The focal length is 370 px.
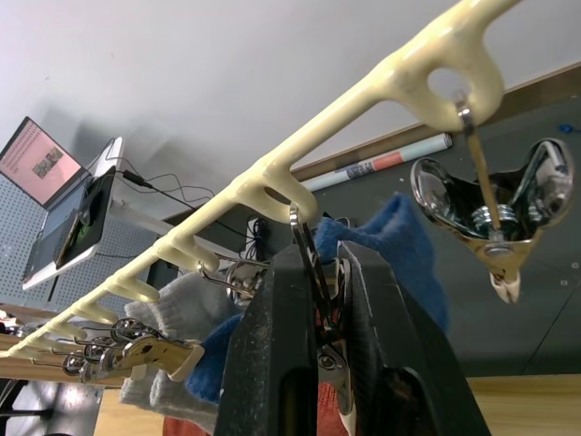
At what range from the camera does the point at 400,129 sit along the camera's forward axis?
1.092m

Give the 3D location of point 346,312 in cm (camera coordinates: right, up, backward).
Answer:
(1.3, -2.2, -8.4)

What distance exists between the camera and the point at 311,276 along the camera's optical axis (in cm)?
8.2

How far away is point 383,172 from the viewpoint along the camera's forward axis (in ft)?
3.855

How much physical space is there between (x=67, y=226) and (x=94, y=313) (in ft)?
3.560

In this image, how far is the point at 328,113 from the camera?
0.280 ft

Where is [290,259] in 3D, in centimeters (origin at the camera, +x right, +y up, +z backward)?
(0.0, -1.0, -8.5)

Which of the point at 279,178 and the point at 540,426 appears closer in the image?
the point at 279,178

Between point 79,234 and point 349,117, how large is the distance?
3.678 feet

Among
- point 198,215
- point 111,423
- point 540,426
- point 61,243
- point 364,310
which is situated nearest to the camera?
point 364,310

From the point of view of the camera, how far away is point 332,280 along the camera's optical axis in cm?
9.4

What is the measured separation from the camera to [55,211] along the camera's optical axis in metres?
1.218

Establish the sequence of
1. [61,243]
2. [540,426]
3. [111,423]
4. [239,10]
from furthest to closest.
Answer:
[61,243], [239,10], [111,423], [540,426]

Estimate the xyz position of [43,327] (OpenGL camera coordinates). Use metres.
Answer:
(-0.104, -0.046, -0.152)

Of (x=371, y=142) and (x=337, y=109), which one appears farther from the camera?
(x=371, y=142)

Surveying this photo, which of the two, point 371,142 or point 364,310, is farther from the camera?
point 371,142

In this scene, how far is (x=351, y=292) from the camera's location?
0.274ft

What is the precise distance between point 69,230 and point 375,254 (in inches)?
45.45

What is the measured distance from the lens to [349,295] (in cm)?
8.4

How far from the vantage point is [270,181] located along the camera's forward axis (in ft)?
0.300

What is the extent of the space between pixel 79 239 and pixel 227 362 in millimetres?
1114

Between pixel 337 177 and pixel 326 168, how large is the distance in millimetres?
59

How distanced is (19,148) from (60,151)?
0.155 metres
